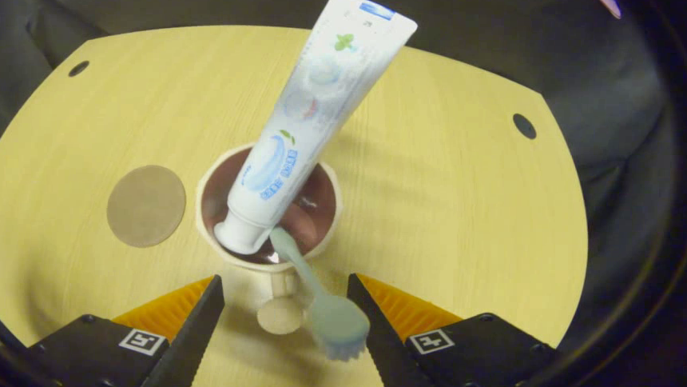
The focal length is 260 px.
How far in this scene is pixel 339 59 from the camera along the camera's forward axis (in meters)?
0.086

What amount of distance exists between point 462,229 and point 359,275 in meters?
0.140

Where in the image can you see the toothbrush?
(319, 301)

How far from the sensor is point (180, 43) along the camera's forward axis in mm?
282

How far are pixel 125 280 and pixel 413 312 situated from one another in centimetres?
22.9

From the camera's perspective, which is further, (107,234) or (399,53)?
(399,53)

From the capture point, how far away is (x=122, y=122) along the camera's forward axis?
211mm

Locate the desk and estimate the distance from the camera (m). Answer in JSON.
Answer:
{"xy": [454, 194], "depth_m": 0.253}

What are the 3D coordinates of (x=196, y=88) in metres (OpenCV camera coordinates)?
(-0.175, -0.145, 0.248)

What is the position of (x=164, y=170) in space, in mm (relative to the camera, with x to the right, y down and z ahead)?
(-171, -22, 204)

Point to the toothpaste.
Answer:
[312,114]

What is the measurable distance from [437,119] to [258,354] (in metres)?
0.334

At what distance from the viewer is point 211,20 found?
0.999 feet

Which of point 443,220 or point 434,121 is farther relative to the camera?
point 434,121

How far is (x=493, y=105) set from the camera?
33.2cm

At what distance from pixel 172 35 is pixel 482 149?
1.740 feet

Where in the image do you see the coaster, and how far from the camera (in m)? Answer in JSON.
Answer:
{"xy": [147, 205], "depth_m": 0.187}

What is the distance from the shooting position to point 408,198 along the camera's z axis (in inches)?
9.52

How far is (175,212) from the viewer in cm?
19.2

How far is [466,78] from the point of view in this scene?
0.348 meters

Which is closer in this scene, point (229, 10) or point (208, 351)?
point (208, 351)
